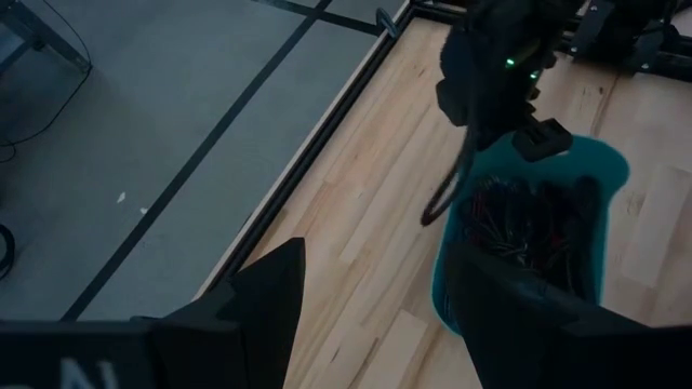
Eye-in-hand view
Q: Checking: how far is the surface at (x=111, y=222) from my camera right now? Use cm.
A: About 168.6 cm
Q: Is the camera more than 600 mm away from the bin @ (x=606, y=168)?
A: No
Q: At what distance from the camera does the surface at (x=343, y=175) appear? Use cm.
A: About 60.5 cm
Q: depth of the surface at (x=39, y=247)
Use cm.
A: About 169.6 cm
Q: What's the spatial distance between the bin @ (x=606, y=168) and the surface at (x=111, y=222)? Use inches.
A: About 76.5 in
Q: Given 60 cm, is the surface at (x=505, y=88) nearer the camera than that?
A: Yes
